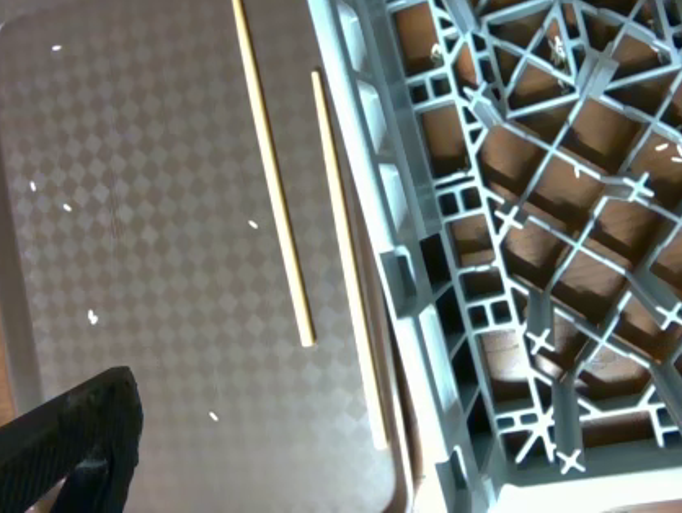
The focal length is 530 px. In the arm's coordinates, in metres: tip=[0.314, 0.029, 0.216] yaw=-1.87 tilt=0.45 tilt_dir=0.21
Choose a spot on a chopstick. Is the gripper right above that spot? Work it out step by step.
Chopstick: pixel (271, 172)
Where the gripper would land: (504, 264)
Gap right in the image ~ -0.149 m
Gap up in the image ~ 0.052 m
Image right, in the arm's axes = (cos(yaw), sin(yaw)) = (cos(-1.87), sin(-1.87)) = (-0.295, -0.956)
Image up, in the arm's axes = (-sin(yaw), cos(yaw)) = (0.956, -0.295)
Move = gap right * image right + gap up * image up = -0.149 * (-0.295, -0.956) + 0.052 * (0.956, -0.295) = (0.094, 0.127) m
Goal = tip + move = (0.314, 0.029) + (0.094, 0.127) = (0.408, 0.156) m
Length of the move = sqrt(0.094**2 + 0.127**2) = 0.158 m
Lined up (within 0.02 m)? 0.158 >= 0.02, so no
